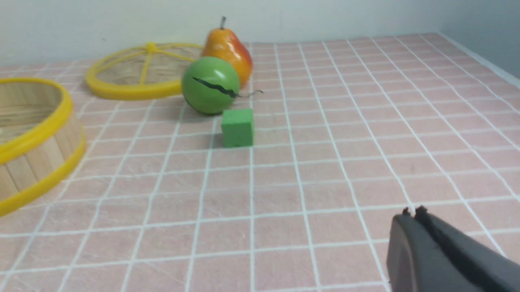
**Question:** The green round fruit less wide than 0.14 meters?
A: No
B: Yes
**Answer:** B

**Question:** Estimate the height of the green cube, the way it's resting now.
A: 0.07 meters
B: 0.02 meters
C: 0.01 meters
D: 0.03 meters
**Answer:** D

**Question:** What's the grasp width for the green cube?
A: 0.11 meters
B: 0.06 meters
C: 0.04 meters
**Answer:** C

